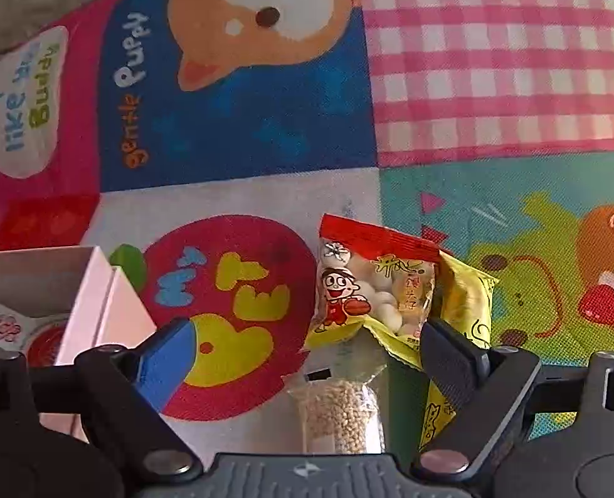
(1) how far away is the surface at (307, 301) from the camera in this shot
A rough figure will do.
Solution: about 240 millimetres
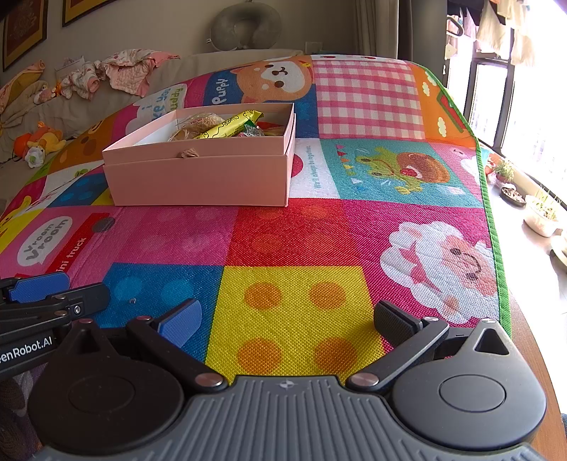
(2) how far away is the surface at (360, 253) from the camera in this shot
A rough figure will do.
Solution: about 199 millimetres
